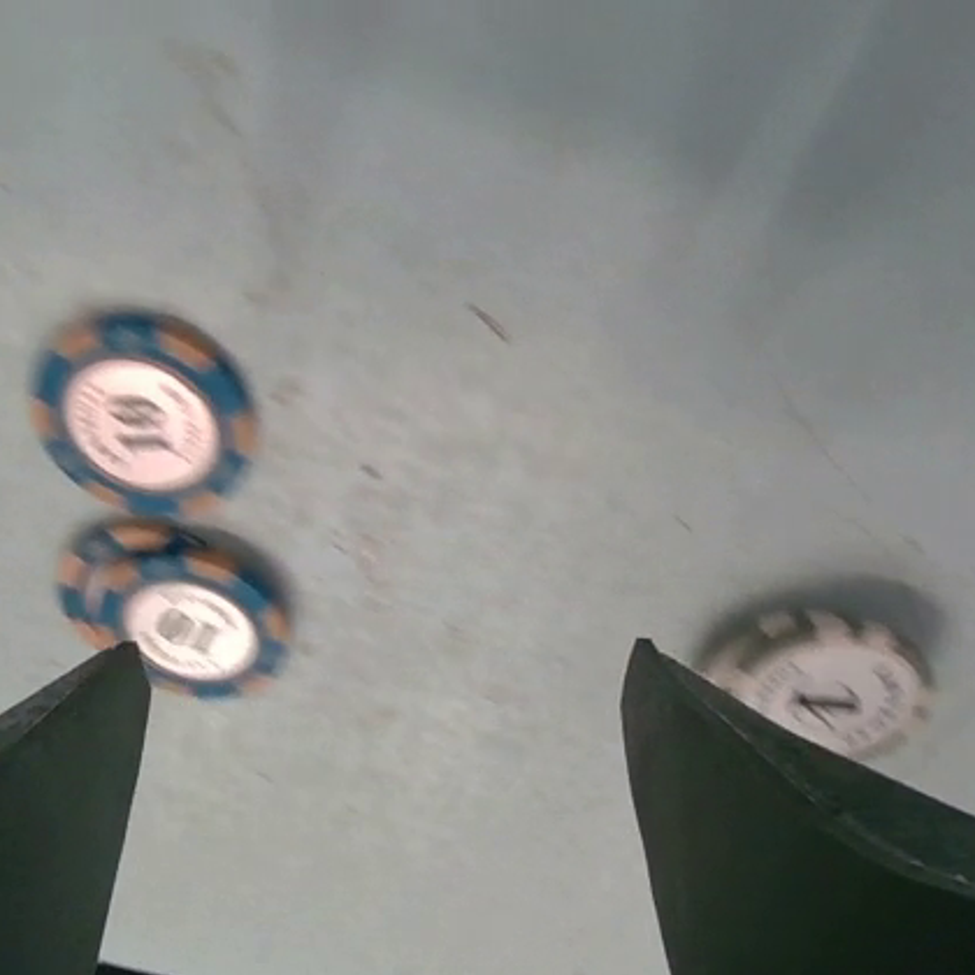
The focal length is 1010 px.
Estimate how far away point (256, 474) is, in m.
0.186
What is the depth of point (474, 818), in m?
0.247
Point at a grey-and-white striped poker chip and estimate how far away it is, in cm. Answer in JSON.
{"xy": [822, 672], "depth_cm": 19.2}
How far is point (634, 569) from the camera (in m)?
0.192
